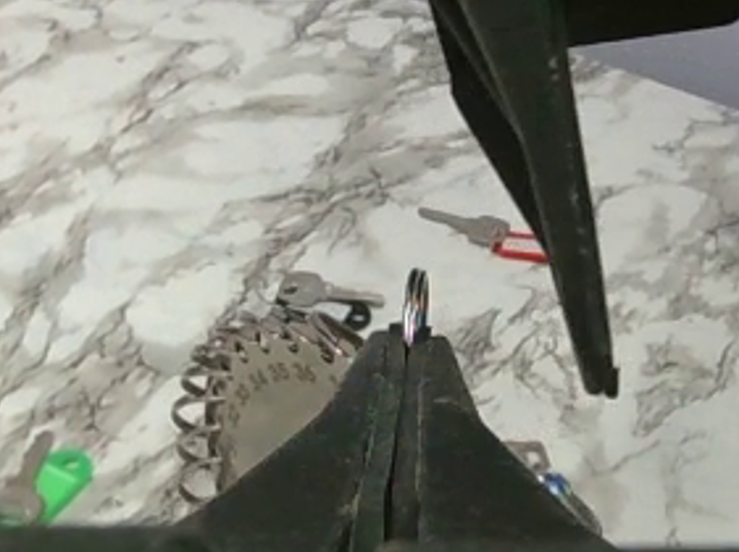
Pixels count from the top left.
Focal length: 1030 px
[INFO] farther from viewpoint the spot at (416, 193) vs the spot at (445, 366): the spot at (416, 193)
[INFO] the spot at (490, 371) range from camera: 19.1 in
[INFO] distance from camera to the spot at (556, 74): 5.9 in
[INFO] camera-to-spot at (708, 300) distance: 21.1 in
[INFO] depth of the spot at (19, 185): 22.9 in
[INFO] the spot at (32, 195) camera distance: 22.7 in
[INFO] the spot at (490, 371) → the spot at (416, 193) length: 5.9 in
